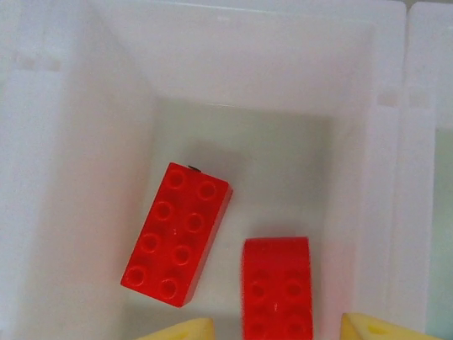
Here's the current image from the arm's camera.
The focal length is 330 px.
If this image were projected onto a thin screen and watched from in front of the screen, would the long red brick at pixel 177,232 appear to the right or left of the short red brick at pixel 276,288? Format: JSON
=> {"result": "left"}
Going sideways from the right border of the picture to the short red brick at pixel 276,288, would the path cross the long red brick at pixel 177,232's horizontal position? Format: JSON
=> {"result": "no"}
